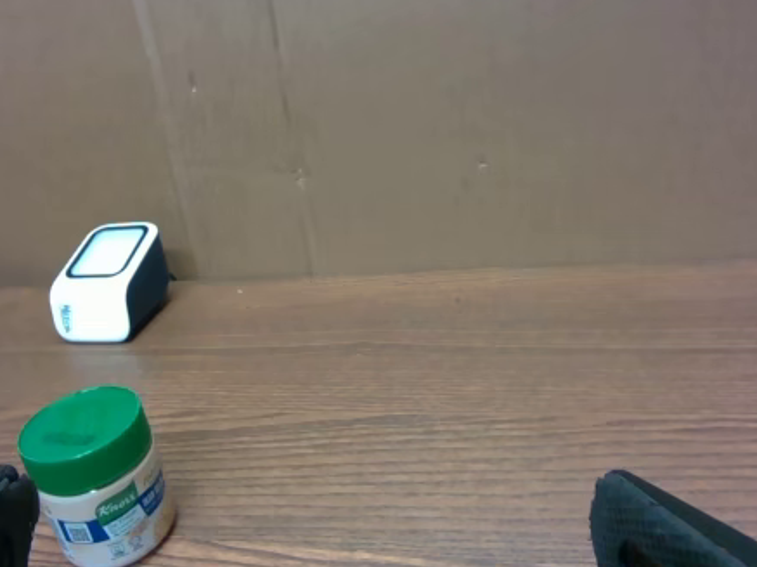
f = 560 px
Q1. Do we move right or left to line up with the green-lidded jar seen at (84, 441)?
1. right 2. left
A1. 2.

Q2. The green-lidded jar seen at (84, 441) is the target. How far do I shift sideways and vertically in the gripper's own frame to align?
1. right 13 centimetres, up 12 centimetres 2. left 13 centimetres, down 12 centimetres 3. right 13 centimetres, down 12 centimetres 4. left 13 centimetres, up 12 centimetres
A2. 2.

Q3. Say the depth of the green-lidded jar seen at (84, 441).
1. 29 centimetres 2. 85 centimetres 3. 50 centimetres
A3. 1.

